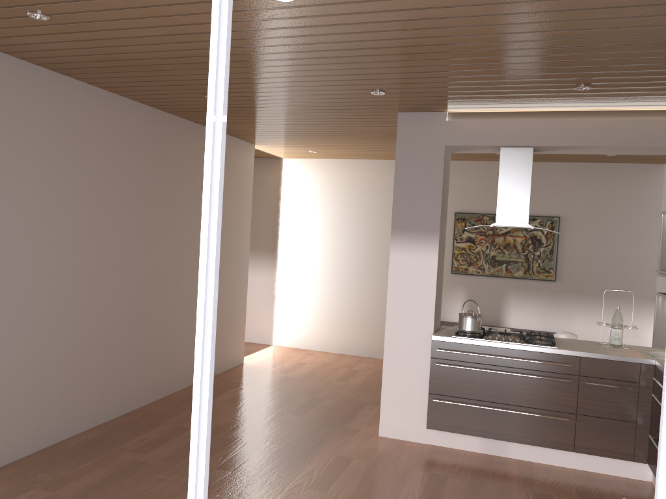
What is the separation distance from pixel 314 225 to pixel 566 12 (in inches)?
228

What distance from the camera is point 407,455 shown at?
443cm

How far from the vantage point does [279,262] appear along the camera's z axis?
830cm

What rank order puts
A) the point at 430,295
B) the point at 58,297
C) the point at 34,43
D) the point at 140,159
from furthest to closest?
the point at 140,159 → the point at 430,295 → the point at 58,297 → the point at 34,43

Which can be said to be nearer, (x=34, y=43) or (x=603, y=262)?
(x=34, y=43)

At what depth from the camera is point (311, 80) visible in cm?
391

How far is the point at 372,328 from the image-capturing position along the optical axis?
7.87 m

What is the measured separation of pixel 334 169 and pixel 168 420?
4265mm

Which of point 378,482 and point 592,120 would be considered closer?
point 378,482

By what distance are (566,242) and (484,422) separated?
3.42 metres

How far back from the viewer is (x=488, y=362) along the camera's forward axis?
4.47 metres

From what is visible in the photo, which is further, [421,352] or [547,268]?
[547,268]

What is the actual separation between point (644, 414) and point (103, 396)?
4.17m

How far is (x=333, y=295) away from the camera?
8044 millimetres

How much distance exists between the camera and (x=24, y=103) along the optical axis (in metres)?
3.83

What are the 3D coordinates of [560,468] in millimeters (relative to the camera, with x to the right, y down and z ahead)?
(1713, 1654, 4347)

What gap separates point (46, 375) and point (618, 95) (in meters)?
4.42

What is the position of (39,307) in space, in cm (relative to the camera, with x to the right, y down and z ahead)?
(-206, 41, 406)

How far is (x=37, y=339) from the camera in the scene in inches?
160

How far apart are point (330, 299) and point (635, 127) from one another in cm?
473

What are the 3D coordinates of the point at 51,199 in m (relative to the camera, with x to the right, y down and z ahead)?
(-2.00, -0.35, 4.10)

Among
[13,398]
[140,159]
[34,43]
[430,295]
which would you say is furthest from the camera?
[140,159]

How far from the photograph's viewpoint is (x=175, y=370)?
5.72m
